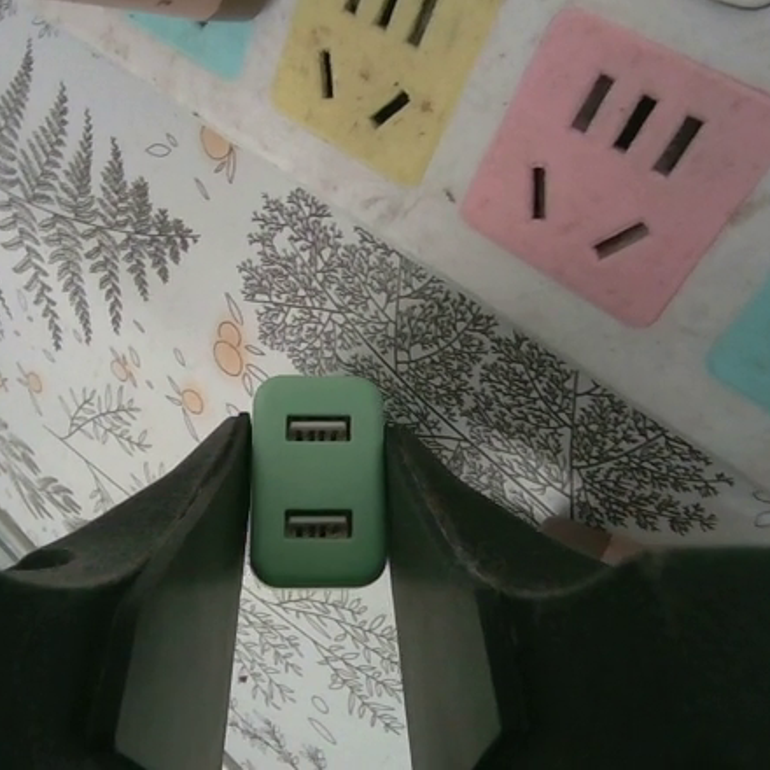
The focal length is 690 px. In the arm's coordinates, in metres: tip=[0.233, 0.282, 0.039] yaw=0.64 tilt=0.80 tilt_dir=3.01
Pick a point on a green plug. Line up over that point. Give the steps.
Green plug: pixel (317, 485)
Going straight down, the gripper lands at: (380, 396)
Offset right in the image ~ 0.014 m (as if seen from straight overhead; perspective puts the point's pixel left of the landing spot)
Offset up in the image ~ 0.001 m
Image right, in the arm's axes = (cos(yaw), sin(yaw)) = (cos(0.64), sin(0.64)) = (0.802, 0.597)
Image up, in the arm's axes = (-sin(yaw), cos(yaw)) = (-0.597, 0.802)
Move = offset right * image right + offset up * image up = 0.014 * (0.802, 0.597) + 0.001 * (-0.597, 0.802) = (0.011, 0.009) m
New position = tip + move = (0.233, 0.282) + (0.011, 0.009) = (0.244, 0.291) m
Length of the move = sqrt(0.011**2 + 0.009**2) = 0.014 m
Lined up to begin with (within 0.02 m)? 0.014 < 0.02, so yes
